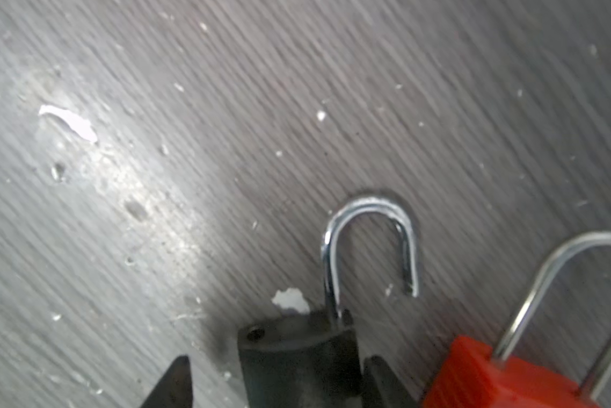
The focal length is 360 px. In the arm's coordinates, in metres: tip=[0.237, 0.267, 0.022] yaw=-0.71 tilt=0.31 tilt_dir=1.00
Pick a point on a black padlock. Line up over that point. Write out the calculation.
Black padlock: pixel (299, 378)
Spot straight below the gripper: (277, 372)
Gap right in the image ≈ 0.006 m
Gap up in the image ≈ 0.000 m
Image right, in the arm's axes = (cos(yaw), sin(yaw)) = (cos(-0.71), sin(-0.71)) = (0.758, -0.652)
Image up, in the arm's axes = (-sin(yaw), cos(yaw)) = (0.652, 0.758)
Move = gap right × image right + gap up × image up = 0.006 × (0.758, -0.652) + 0.000 × (0.652, 0.758) = (0.005, -0.004) m
Goal = tip + move = (0.237, 0.267) + (0.005, -0.004) = (0.242, 0.263) m
Distance to move = √(0.005² + (-0.004)²) = 0.006 m
Lined up before the move (within 0.02 m)? 0.006 < 0.02, so yes
